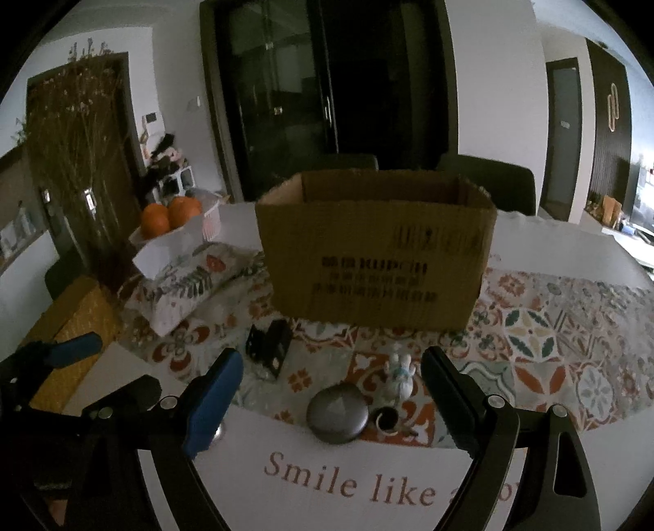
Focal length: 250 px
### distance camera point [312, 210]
The camera is 216 millimeters from point [312, 210].

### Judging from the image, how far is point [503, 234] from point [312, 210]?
Roughly 449 millimeters in a straight line.

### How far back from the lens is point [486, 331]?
I'd say 260 millimeters.

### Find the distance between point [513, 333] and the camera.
It's about 248 millimeters away.

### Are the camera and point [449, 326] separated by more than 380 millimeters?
no

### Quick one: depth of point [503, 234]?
441 millimeters.

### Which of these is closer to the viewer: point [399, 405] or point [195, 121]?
It's point [399, 405].

